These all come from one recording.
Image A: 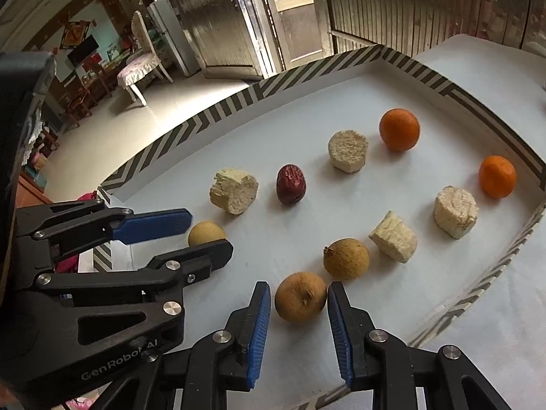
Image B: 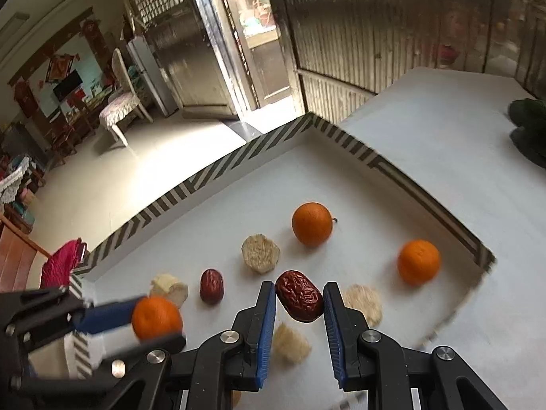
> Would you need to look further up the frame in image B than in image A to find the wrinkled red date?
No
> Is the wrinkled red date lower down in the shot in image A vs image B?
No
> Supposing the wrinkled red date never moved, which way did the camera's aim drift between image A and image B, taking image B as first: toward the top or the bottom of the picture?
The bottom
